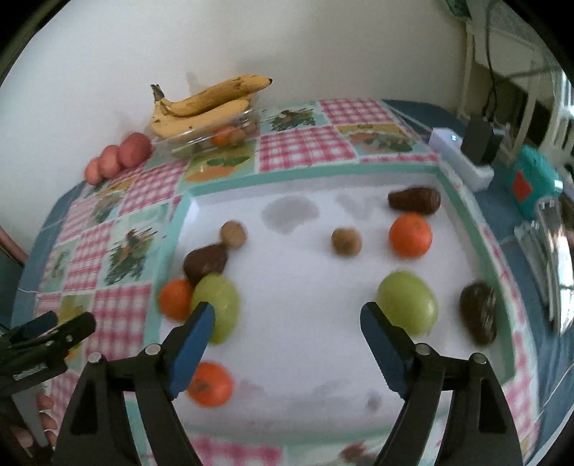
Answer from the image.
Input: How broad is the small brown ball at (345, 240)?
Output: 1.0 in.
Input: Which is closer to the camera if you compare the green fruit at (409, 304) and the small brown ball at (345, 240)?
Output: The green fruit.
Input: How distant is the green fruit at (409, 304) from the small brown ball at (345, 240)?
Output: 2.9 in.
